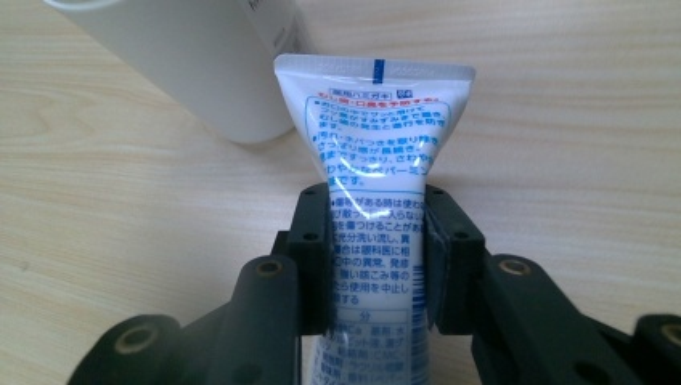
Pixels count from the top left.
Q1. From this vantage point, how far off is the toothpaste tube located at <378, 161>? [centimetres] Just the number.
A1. 8.9

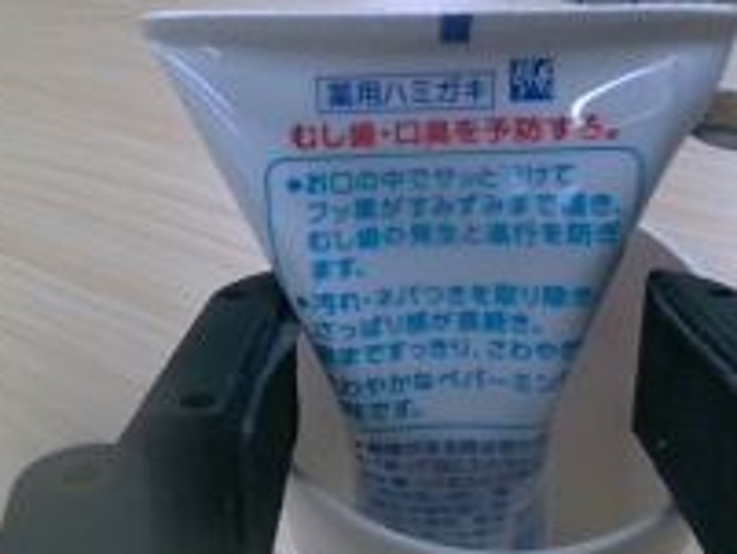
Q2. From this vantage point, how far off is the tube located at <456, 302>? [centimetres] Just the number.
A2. 8.4

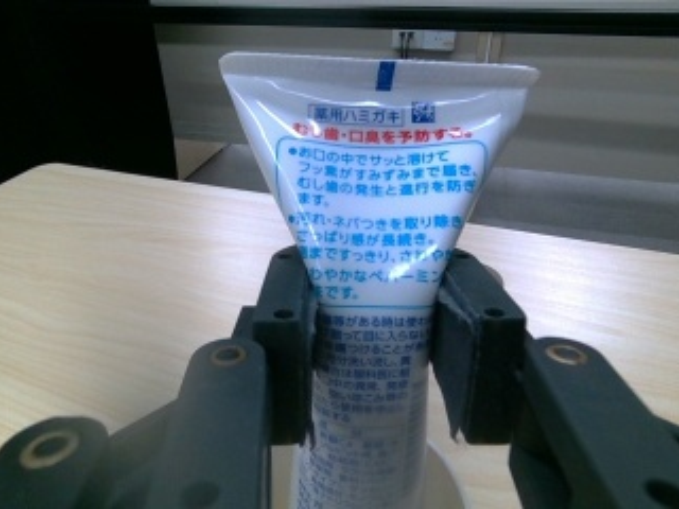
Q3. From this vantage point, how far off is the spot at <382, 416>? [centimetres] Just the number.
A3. 9.2

